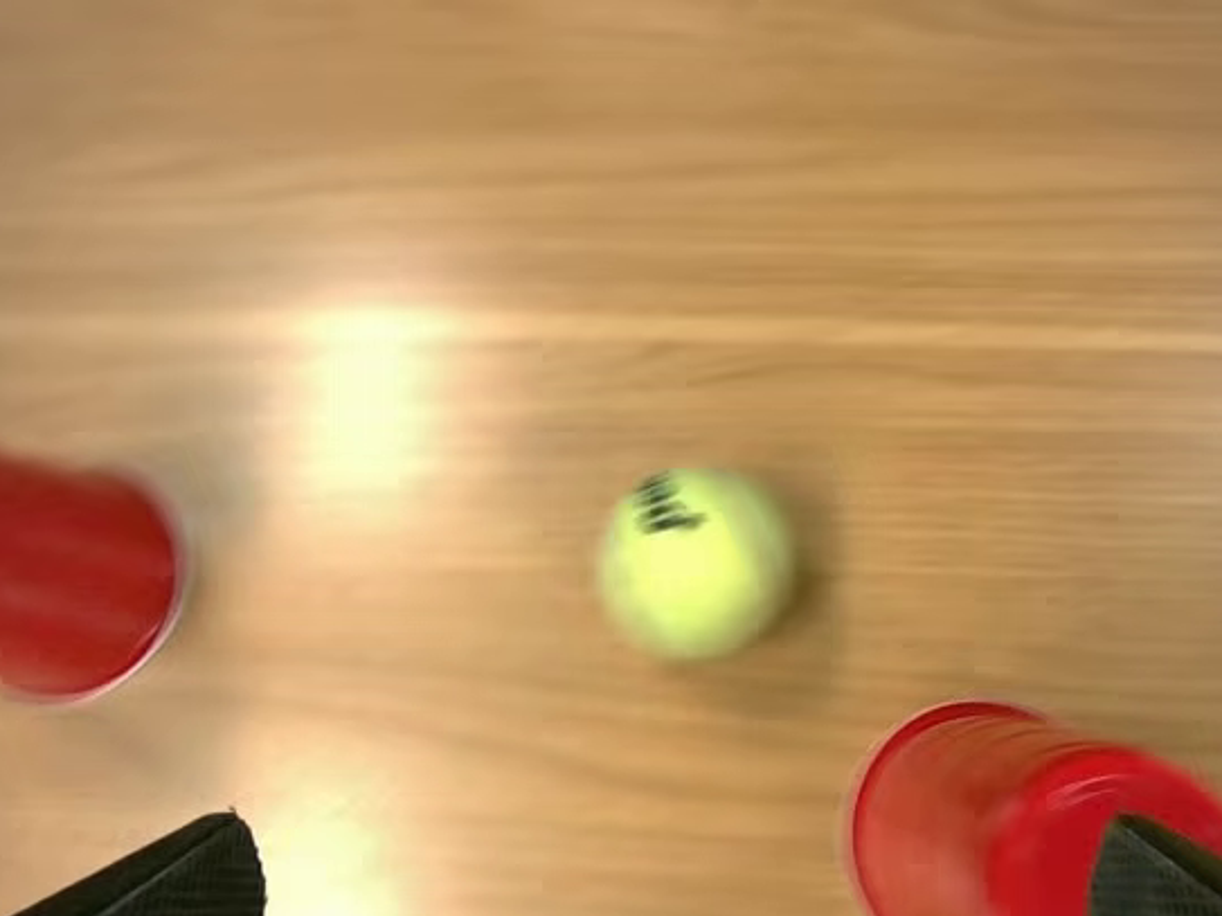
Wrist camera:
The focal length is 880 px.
**Wider than 4 centimeters? I mean the yellow-green tennis ball at 692,561. Yes or no?**
Yes.

**How far does the yellow-green tennis ball at 692,561 lie from the point of view of this shot?**
26.9 centimeters.

